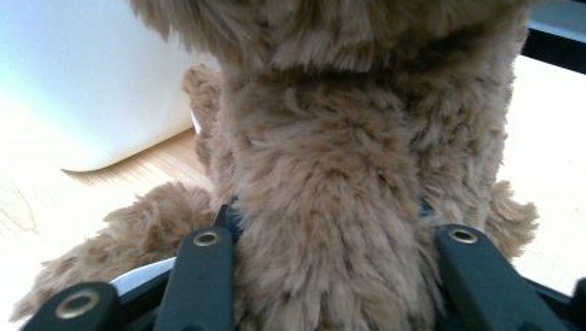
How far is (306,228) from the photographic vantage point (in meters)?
0.068

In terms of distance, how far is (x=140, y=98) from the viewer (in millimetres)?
194

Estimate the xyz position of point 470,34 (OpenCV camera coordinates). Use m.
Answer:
(0.042, -0.031, 0.072)

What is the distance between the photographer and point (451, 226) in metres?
0.074

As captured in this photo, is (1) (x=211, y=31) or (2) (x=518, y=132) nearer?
(1) (x=211, y=31)

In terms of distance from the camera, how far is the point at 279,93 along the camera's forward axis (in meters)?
0.079

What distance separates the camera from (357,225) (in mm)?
67

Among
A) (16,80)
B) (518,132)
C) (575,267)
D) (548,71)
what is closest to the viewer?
(16,80)

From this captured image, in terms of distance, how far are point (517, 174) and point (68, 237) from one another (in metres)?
0.313

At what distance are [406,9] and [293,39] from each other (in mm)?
24

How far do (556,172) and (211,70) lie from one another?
277 mm

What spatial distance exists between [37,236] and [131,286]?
0.511 ft

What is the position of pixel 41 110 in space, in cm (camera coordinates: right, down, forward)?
(-13.4, -3.0, 16.4)

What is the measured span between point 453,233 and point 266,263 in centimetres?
4.4

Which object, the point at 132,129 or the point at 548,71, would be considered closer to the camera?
the point at 132,129

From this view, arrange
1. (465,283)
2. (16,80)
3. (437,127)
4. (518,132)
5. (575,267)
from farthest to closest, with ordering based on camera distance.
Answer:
(518,132) → (575,267) → (16,80) → (437,127) → (465,283)

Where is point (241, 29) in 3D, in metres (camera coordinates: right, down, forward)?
(-0.011, -0.029, 0.066)

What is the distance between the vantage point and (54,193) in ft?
0.640

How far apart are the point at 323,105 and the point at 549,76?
41.3 cm

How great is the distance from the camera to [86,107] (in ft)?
0.567

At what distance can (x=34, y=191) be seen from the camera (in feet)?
0.641

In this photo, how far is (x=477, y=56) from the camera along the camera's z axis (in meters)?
0.075

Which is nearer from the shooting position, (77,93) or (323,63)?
(323,63)
